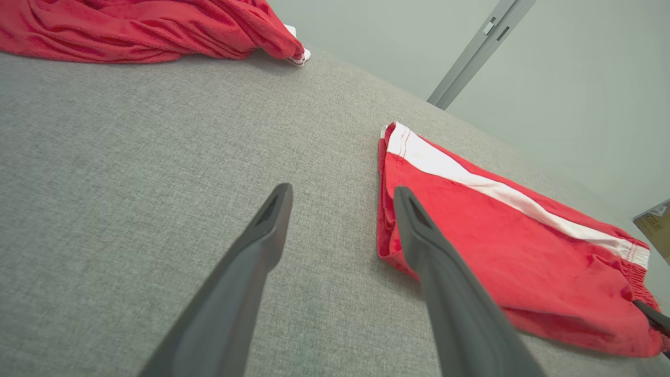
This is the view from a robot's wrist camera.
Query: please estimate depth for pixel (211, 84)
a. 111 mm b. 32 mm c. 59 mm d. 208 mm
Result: d
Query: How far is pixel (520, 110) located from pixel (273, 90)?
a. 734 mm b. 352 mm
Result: a
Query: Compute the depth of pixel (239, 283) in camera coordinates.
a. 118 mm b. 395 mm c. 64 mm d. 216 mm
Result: c
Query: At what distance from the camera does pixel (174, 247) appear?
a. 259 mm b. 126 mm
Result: b
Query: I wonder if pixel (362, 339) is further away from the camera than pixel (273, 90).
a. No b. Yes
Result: a
